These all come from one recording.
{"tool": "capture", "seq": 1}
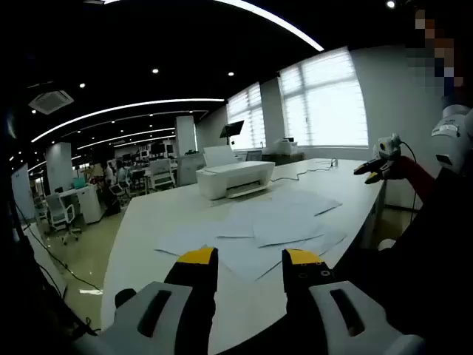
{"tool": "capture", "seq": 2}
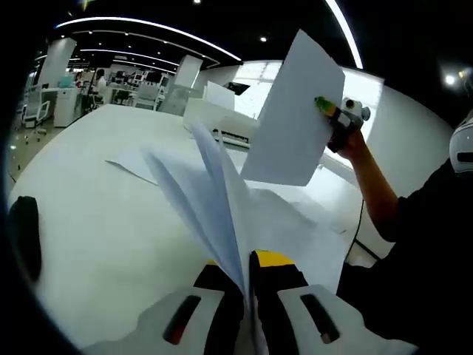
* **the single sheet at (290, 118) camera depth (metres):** 0.249
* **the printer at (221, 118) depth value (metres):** 0.612
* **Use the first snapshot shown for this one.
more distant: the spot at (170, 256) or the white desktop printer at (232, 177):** white desktop printer at (232, 177)
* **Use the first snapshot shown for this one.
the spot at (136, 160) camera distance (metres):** 5.161
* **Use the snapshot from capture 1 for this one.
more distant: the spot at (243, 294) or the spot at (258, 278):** spot at (258, 278)
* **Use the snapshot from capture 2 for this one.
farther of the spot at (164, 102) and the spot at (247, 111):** spot at (247, 111)
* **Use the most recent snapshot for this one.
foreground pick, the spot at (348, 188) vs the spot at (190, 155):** spot at (190, 155)
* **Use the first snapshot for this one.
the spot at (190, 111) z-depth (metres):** 5.134
